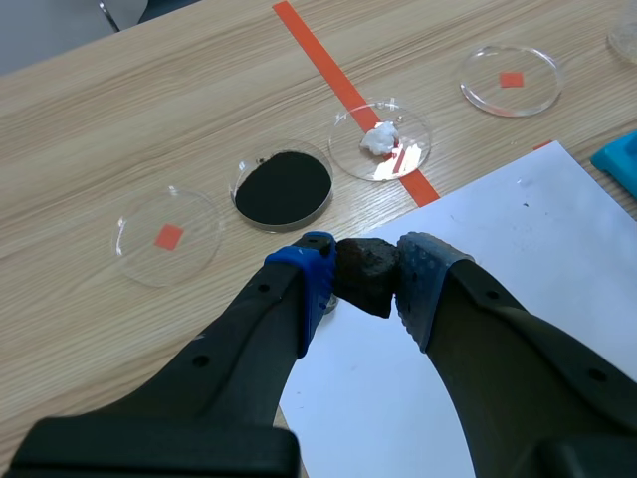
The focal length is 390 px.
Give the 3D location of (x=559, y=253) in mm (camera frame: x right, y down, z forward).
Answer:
(175, 5, 286)

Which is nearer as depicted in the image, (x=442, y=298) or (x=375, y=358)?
(x=442, y=298)

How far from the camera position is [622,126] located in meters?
0.332

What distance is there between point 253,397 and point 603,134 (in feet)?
1.230

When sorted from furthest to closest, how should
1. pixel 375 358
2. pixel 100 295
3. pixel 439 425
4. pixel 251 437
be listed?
pixel 100 295 > pixel 375 358 > pixel 439 425 > pixel 251 437

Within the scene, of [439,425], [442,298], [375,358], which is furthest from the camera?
[375,358]

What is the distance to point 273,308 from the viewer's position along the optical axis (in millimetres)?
98

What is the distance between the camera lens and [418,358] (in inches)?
10.30

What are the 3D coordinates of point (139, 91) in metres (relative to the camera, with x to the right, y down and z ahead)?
(-0.191, -0.163, 0.407)

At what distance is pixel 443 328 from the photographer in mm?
120

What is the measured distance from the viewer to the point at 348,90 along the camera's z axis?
38.0cm

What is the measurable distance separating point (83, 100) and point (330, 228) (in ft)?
1.017

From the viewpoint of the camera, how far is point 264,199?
32.7 cm

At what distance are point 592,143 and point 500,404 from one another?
325 millimetres

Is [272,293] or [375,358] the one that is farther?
[375,358]

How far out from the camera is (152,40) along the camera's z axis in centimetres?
44.4

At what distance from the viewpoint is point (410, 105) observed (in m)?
0.365

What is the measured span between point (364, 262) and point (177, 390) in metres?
0.090

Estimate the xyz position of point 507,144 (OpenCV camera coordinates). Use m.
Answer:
(0.159, -0.087, 0.334)

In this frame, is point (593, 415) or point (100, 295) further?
point (100, 295)

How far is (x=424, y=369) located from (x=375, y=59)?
12.05 inches

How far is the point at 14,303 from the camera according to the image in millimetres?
309

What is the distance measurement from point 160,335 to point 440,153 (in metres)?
0.268
